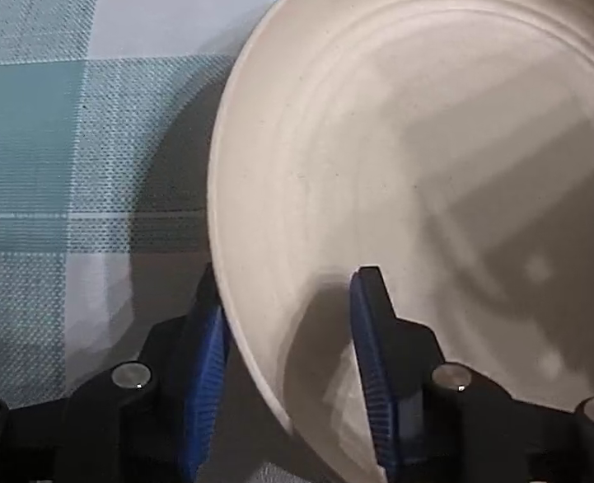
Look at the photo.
Q1. Note to self: check how much farther the point at [418, 167] is from the camera than the point at [124, 461].
A1. approximately 99 millimetres

Q2. Note to self: check how much farther the point at [489, 269] is from the camera than the point at [343, 367].
A2. approximately 28 millimetres

Q3. Note to self: check how much farther the point at [122, 208] is from the camera than the point at [296, 69].
A3. approximately 27 millimetres

Q4. From where this photo was taken, how far away is the point at [545, 302]?
A4. approximately 166 millimetres

